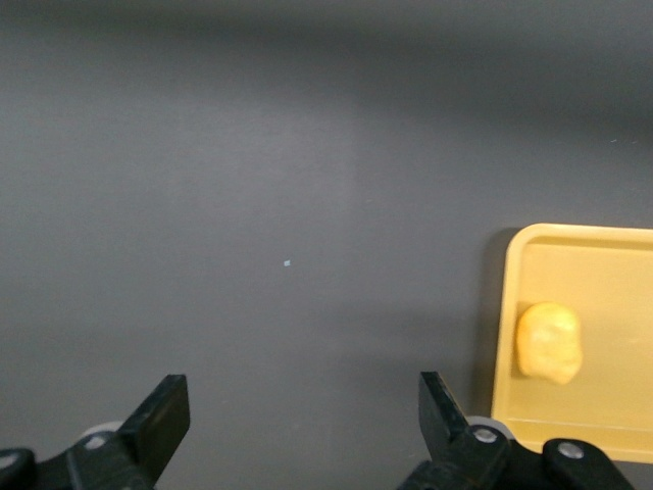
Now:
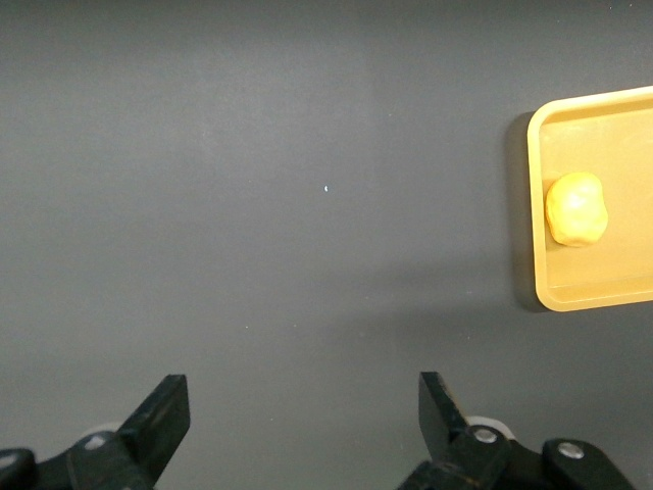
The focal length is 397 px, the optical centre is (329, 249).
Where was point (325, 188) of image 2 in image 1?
[286, 262]
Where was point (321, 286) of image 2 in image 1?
[261, 365]
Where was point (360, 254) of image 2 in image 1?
[309, 340]
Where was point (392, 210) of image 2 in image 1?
[352, 300]
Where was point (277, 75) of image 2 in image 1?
[259, 137]
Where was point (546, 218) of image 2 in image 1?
[514, 343]
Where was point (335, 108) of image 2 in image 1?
[312, 183]
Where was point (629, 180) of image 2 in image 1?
[610, 320]
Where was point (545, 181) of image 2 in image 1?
[520, 303]
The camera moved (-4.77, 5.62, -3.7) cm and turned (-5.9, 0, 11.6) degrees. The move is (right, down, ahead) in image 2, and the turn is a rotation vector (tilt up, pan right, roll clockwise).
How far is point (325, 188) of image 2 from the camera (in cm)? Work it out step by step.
Match in image 1: (286, 262)
Lens distortion: small
Corrected for the turn = (286, 262) rotated by (5.9, 0, -11.6) degrees = (285, 230)
Shift in y = 230 - 188 = 42 px
Pixels from centre = 230 - 249 = -19 px
Depth = (focal length * move down - pixels from centre * move ahead) / shift = (397 * 5.62 - (-19) * (-3.7)) / 42 = (2231.14 - 70.3) / 42 = 2160.84 / 42 = 51.4 cm
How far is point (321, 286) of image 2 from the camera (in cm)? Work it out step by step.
Match in image 1: (261, 365)
Lens distortion: small
Corrected for the turn = (261, 365) rotated by (5.9, 0, -11.6) degrees = (283, 333)
Shift in y = 333 - 286 = 47 px
Pixels from centre = 333 - 249 = 84 px
Depth = (focal length * move down - pixels from centre * move ahead) / shift = (397 * 5.62 - 84 * (-3.7)) / 47 = (2231.14 - (-310.8)) / 47 = 2541.94 / 47 = 54.1 cm
